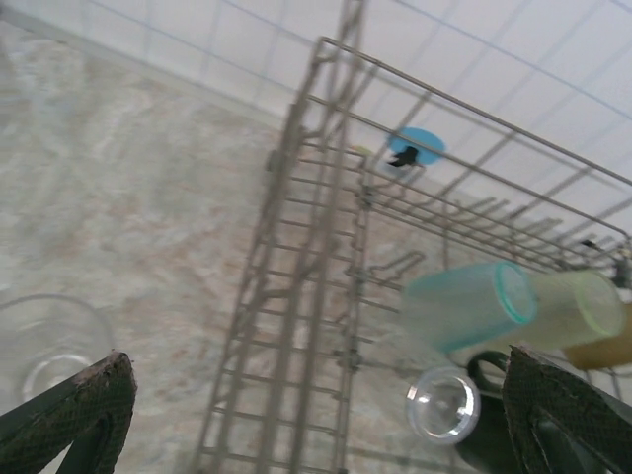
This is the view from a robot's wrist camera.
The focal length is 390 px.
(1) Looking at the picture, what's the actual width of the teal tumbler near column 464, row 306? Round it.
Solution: ~6 cm
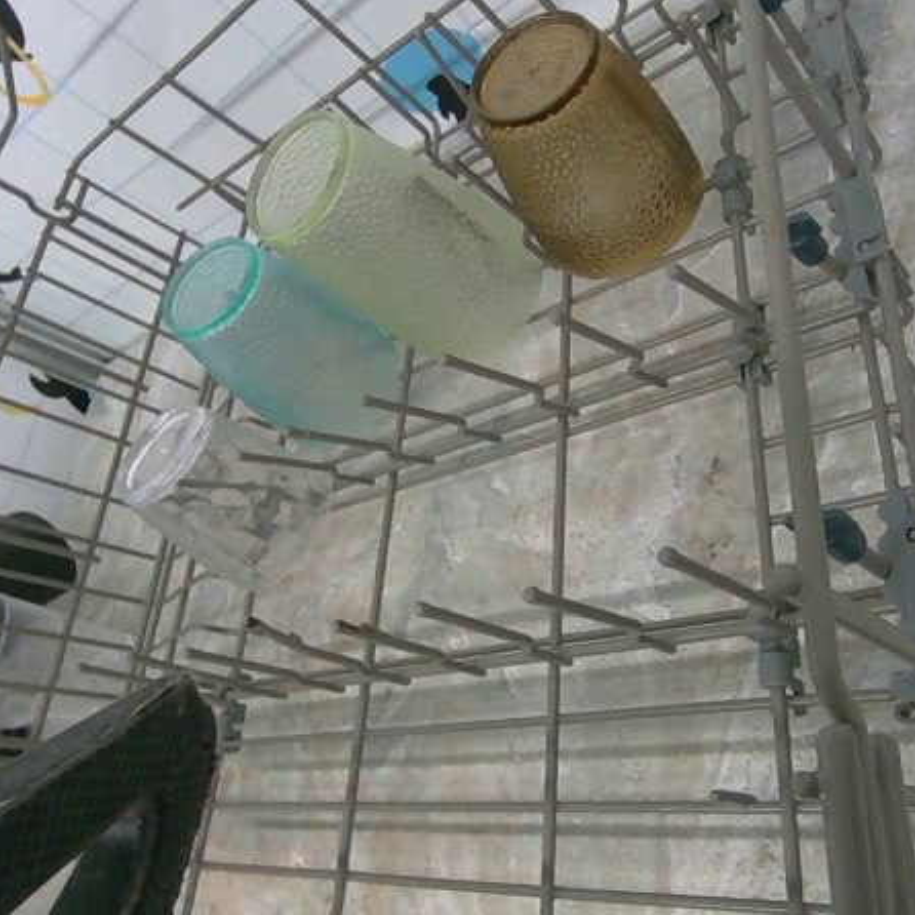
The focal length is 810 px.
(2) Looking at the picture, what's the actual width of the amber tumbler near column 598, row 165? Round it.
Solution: ~6 cm
